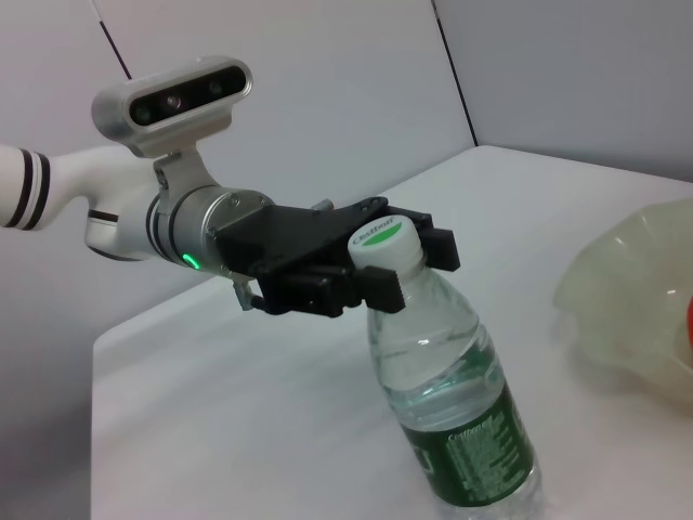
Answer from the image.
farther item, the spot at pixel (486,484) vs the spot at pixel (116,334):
The spot at pixel (116,334).
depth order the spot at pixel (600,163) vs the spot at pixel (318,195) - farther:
The spot at pixel (318,195).
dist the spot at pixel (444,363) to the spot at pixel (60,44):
0.632 m.
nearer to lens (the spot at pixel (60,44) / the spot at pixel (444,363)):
The spot at pixel (444,363).
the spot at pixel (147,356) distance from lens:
0.724 m.
